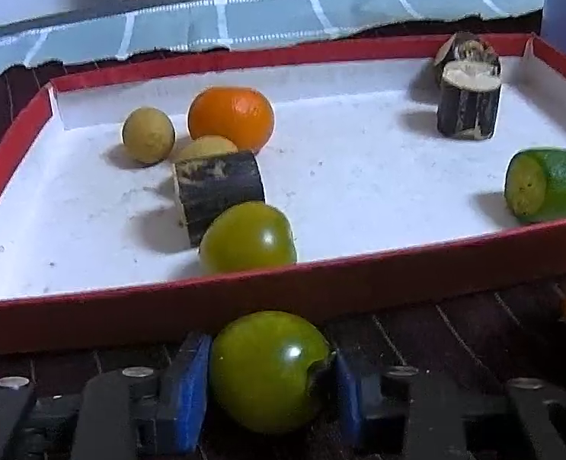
Q: Is the spot at pixel 478,300 nearer the camera than the spot at pixel 302,200, or is it the reverse?
A: The spot at pixel 478,300.
Q: Tell me the distance from the viewpoint to the spot at pixel 159,38. In mm, please.
A: ~482 mm.
Q: The spot at pixel 334,217 is less than 120 mm from camera, true? True or false?
A: False.
